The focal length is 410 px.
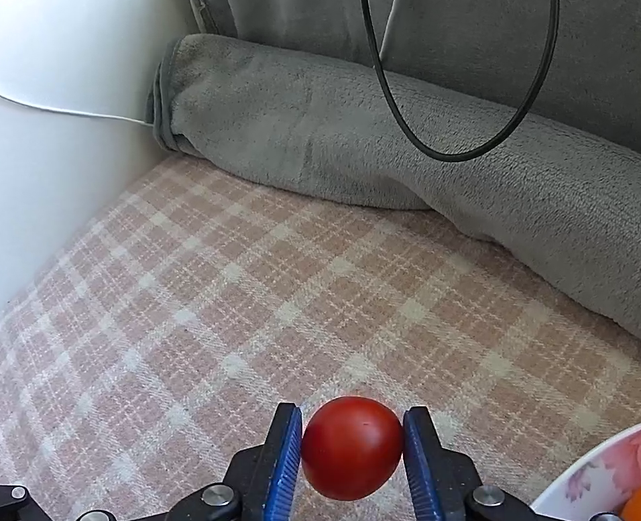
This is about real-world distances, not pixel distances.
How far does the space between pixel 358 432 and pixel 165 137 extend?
30.3 cm

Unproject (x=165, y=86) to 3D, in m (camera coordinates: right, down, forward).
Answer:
(-0.129, -0.147, 0.305)

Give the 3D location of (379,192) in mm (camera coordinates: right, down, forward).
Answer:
(34, -40, 238)

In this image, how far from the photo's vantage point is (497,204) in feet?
0.58

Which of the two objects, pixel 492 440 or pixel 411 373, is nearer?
pixel 492 440

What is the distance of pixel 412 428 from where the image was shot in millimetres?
103

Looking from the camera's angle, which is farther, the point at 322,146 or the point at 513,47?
the point at 322,146

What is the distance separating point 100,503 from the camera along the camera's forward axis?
159 mm

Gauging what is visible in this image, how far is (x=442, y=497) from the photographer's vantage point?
0.07 metres

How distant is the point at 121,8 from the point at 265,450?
362mm

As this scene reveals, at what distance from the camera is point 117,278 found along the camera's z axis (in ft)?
0.87

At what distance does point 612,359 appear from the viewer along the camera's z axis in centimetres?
15.7

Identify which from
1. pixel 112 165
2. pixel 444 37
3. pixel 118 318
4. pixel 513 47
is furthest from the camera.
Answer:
pixel 112 165

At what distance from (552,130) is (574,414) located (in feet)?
0.43

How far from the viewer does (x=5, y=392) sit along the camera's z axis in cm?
22.0

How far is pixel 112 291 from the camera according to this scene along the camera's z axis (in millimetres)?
258

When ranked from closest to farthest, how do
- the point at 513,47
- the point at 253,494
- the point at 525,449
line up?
the point at 253,494
the point at 525,449
the point at 513,47

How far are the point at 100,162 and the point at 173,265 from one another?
0.523 feet

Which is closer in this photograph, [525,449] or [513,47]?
[525,449]

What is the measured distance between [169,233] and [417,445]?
0.24m

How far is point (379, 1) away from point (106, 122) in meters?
0.25

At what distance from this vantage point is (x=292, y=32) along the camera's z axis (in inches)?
10.79

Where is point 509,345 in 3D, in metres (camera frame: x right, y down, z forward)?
(0.089, 0.038, 0.176)
